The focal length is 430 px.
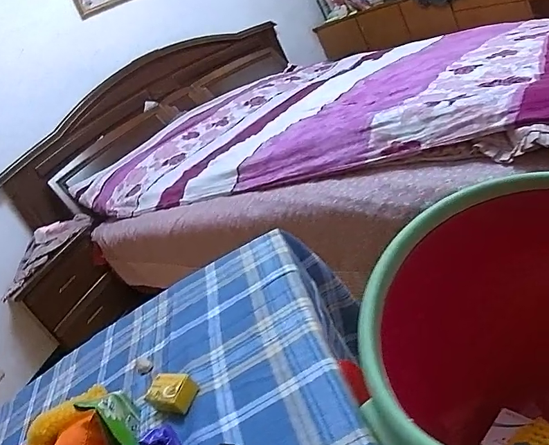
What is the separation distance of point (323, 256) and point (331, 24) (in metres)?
2.964

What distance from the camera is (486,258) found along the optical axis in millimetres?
298

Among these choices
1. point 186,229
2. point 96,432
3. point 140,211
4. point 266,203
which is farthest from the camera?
point 140,211

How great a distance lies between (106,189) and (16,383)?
1.025 meters

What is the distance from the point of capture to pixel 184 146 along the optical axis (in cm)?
196.2

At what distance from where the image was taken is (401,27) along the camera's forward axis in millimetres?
2871

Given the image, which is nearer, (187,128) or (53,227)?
(53,227)

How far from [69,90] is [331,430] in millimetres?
2368

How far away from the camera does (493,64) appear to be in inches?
37.70

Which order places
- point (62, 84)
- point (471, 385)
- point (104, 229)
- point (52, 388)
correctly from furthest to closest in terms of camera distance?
point (62, 84) → point (104, 229) → point (52, 388) → point (471, 385)

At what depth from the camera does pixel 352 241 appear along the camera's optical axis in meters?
0.795

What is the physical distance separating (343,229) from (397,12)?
8.883 feet

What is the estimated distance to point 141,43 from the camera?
2.364m

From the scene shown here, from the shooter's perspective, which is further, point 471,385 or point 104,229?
point 104,229

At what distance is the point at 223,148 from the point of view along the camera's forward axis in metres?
1.608

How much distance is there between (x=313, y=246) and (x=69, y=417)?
0.636 metres

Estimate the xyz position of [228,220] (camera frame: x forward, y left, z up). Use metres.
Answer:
(1.051, 0.114, 0.009)

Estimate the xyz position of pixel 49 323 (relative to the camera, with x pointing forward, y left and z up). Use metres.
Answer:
(1.623, 0.989, -0.351)

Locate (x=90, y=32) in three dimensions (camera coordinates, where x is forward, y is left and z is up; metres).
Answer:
(2.138, 1.100, 1.158)

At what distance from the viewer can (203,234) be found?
3.759ft

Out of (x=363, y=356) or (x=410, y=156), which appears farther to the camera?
(x=410, y=156)

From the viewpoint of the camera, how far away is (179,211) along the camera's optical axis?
128.6 centimetres

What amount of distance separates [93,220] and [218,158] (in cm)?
83.5
